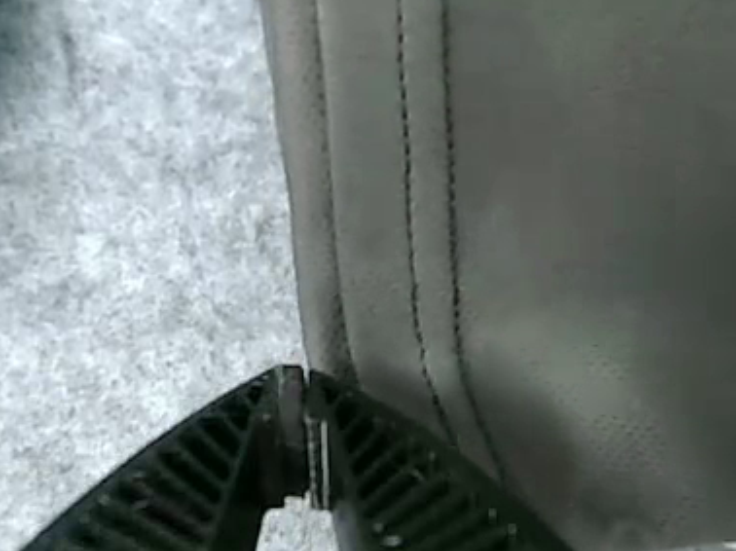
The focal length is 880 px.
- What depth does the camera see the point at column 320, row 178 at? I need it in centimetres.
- approximately 12.5 centimeters
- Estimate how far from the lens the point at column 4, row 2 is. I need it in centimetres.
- approximately 12.2 centimeters
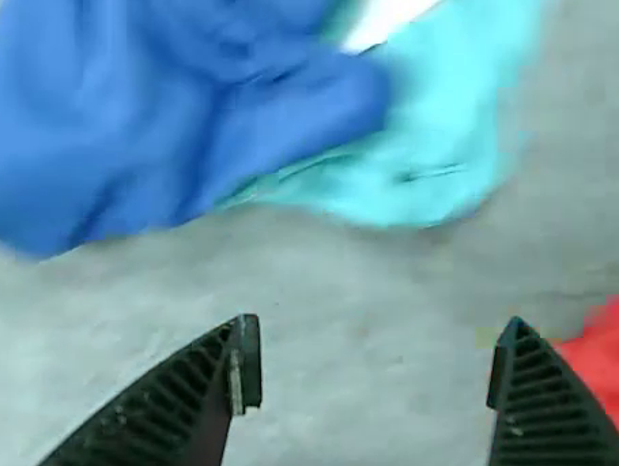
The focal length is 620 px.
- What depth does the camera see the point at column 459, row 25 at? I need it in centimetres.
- approximately 23.6 centimeters
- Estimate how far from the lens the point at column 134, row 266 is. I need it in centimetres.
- approximately 25.5 centimeters
